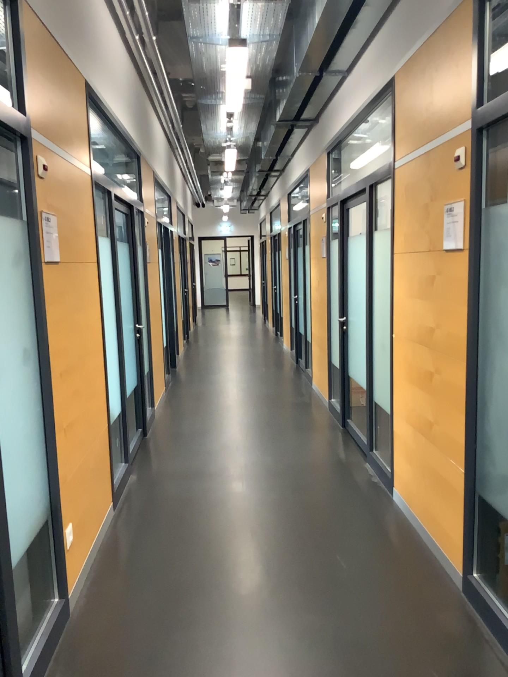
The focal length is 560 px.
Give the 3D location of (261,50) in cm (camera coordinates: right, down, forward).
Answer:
(7, -225, 450)

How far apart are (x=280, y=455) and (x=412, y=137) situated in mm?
2598

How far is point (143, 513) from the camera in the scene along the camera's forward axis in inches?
138

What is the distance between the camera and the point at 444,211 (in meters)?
2.65

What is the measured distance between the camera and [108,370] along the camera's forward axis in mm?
3480

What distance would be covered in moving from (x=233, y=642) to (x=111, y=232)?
2649mm

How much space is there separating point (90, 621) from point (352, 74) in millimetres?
3961

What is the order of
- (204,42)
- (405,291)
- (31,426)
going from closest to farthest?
(31,426) → (405,291) → (204,42)

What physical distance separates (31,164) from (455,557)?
2.59 m

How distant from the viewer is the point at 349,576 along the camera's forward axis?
2.74 metres

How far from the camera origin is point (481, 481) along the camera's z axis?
2.42 metres

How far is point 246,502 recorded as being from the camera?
11.9 ft

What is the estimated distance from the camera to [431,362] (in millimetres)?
2922

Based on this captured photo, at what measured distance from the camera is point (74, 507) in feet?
8.83

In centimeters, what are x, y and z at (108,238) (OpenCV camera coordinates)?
(-97, -62, 376)

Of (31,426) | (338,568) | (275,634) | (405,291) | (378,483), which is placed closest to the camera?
(31,426)

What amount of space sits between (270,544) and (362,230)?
2674mm

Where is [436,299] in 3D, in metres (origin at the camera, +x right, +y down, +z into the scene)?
(0.93, -0.16, 2.85)

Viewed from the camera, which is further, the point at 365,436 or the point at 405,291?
the point at 365,436

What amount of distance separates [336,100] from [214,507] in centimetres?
341

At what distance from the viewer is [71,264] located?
2691 millimetres

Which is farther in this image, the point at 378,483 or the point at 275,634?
the point at 378,483
